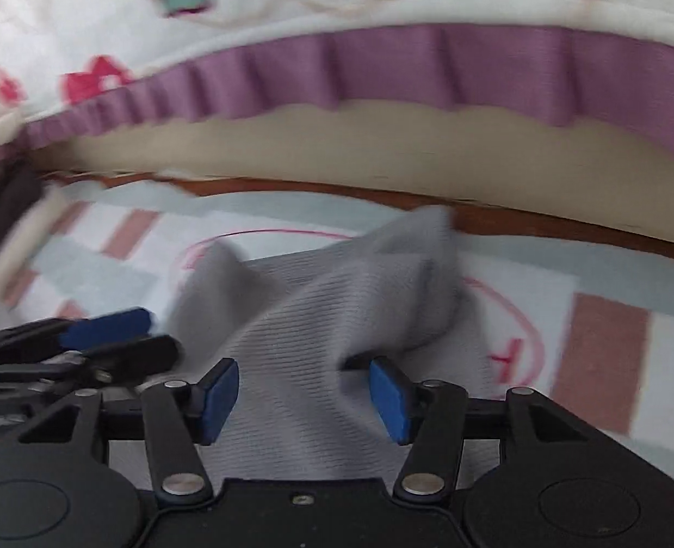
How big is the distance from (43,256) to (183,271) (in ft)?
1.085

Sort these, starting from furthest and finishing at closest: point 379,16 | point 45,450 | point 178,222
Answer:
point 178,222 > point 379,16 > point 45,450

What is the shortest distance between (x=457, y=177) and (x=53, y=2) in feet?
1.195

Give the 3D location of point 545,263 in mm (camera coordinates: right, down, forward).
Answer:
(116, -6, 204)

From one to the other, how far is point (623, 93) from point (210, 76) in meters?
0.242

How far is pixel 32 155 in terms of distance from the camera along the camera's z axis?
0.521 meters

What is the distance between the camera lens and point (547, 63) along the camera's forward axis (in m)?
0.132

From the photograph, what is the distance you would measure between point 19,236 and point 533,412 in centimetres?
63.7

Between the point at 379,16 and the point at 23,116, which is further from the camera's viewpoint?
the point at 23,116

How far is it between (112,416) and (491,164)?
20.6cm

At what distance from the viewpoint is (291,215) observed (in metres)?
0.304

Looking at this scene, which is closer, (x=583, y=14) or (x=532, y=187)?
(x=583, y=14)

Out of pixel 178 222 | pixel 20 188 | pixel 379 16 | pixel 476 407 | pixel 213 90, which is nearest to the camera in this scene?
pixel 476 407

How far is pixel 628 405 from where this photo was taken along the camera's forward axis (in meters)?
0.146

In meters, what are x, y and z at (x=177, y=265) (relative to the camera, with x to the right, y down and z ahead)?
(-0.134, -0.007, 0.325)

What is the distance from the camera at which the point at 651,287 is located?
0.169m

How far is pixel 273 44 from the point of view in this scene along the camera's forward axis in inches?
7.84

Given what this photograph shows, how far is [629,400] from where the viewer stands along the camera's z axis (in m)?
0.146

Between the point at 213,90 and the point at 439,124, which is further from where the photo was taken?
the point at 213,90

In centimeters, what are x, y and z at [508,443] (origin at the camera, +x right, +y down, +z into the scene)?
(3.5, 3.4, 7.2)

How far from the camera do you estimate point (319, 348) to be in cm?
15.2

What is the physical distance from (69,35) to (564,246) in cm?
42.4

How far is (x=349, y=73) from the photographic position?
195 mm
